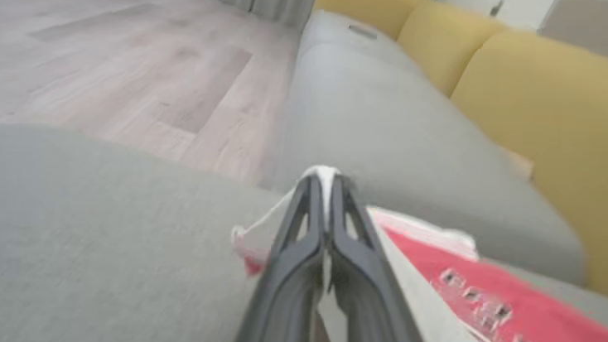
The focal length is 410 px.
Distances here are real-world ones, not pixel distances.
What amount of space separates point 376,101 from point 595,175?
1.629ft

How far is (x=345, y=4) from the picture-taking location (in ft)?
8.98

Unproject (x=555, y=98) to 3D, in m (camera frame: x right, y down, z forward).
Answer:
(0.669, -0.194, 1.032)

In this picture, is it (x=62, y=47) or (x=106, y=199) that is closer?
(x=106, y=199)

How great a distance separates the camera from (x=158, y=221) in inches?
13.28

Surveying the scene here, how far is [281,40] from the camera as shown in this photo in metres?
3.00

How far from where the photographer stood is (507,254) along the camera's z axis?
26.75 inches

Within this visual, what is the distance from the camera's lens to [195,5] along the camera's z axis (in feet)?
9.81

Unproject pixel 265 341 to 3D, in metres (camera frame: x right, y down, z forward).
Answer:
(-0.006, 0.027, 0.065)

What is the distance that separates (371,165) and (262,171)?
62.4cm

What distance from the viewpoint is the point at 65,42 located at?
152.2 cm

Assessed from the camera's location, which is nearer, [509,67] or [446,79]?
[509,67]

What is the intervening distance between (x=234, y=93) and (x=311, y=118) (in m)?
0.94

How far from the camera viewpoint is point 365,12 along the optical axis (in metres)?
2.73

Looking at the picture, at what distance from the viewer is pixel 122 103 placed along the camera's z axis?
1.28 meters

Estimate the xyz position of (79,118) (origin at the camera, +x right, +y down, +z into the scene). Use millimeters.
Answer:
(-611, -143, 1118)

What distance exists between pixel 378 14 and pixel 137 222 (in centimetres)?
272.1

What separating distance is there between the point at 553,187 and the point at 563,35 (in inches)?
38.17

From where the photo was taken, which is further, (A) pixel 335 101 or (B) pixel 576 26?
(B) pixel 576 26

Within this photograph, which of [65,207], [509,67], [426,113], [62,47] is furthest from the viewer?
[62,47]

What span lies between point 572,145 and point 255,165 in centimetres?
85.3

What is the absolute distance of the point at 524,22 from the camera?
6.119 feet

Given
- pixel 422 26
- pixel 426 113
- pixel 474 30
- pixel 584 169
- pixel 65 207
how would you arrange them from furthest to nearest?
pixel 422 26, pixel 474 30, pixel 426 113, pixel 584 169, pixel 65 207
